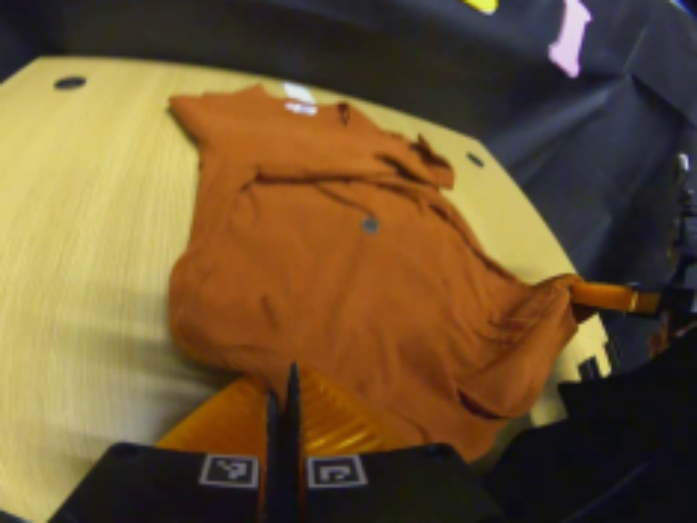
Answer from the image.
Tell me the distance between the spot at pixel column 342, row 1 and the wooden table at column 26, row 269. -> Around 0.624 meters.
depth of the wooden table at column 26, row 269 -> I'd say 0.172 meters.
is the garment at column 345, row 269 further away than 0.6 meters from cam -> No
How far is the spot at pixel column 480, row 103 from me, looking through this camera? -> Close to 0.687 meters.
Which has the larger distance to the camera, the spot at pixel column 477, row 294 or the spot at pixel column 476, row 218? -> The spot at pixel column 476, row 218 is further away.
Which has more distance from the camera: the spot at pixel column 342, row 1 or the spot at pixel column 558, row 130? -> The spot at pixel column 558, row 130 is the farther one.
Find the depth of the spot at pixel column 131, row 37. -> It's about 0.351 meters away.
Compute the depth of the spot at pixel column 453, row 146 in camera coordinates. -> That's 0.716 meters.
